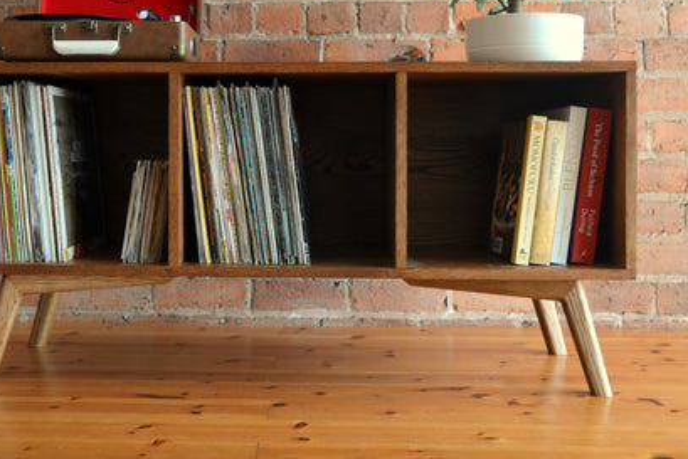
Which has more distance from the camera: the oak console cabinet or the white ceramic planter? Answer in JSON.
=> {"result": "oak console cabinet"}
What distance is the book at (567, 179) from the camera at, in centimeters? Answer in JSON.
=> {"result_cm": 208}
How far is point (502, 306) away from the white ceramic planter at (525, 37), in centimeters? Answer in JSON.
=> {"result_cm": 69}
